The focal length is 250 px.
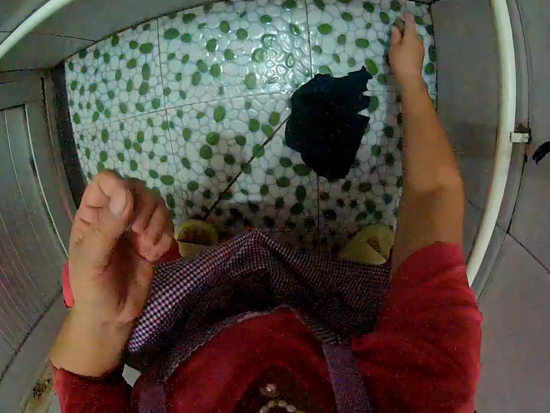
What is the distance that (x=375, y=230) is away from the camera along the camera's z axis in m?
0.560

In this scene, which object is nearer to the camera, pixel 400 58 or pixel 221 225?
pixel 400 58

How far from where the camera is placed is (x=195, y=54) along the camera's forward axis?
0.413 m

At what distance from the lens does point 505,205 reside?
24.7 cm

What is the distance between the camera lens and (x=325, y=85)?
431mm

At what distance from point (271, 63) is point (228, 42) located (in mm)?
97

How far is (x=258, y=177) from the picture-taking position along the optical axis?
1.714 feet

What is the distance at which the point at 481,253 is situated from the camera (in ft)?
0.878

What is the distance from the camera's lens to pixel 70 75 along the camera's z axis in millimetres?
426

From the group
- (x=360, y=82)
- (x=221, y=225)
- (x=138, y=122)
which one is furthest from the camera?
(x=221, y=225)

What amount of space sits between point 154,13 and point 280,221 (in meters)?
0.561

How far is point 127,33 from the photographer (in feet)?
1.276

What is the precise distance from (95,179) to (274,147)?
38.9cm

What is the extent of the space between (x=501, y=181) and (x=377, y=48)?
1.113ft

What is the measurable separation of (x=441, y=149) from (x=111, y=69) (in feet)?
2.213

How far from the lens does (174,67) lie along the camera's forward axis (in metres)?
0.426

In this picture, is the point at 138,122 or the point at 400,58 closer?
the point at 400,58

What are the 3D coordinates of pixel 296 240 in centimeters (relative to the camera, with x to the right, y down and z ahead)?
(5.1, 8.0, 58.2)

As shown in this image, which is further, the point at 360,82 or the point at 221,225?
the point at 221,225

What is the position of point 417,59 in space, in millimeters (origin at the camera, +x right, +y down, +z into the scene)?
(248, -249, 323)

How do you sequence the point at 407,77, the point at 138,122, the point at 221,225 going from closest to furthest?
the point at 407,77, the point at 138,122, the point at 221,225

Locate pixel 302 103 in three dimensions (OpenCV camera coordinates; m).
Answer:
(0.054, -0.197, 0.450)

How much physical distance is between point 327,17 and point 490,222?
45.3 cm
